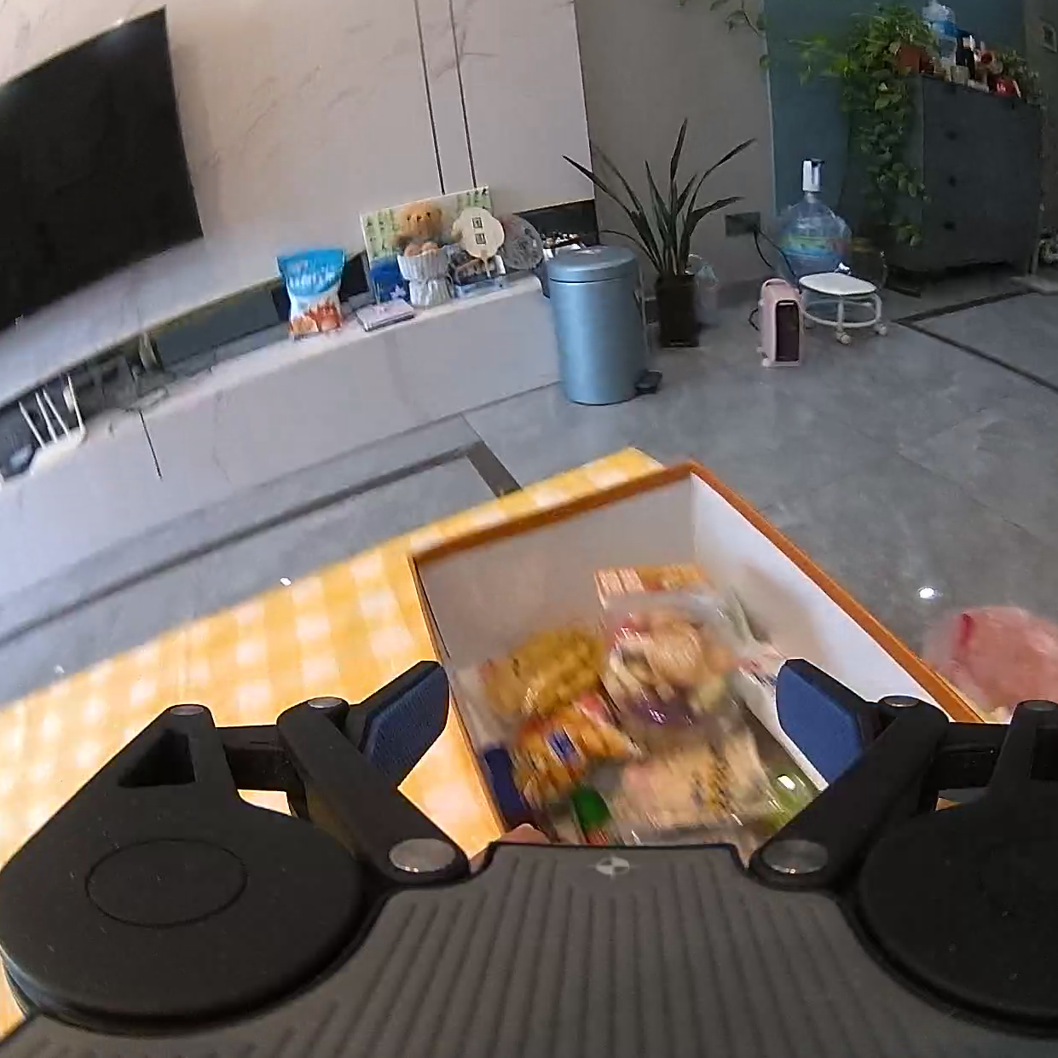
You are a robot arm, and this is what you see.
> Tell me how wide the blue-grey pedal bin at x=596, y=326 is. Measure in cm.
It's about 24.6cm across.
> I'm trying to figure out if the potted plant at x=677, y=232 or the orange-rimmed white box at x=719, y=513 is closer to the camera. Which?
It looks like the orange-rimmed white box is nearer.
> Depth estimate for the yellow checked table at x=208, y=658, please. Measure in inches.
18.6in from the camera.
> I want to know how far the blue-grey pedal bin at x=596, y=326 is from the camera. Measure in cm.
158.7cm or so.
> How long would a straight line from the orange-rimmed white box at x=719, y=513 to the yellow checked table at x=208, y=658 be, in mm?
Around 453mm, point to point.
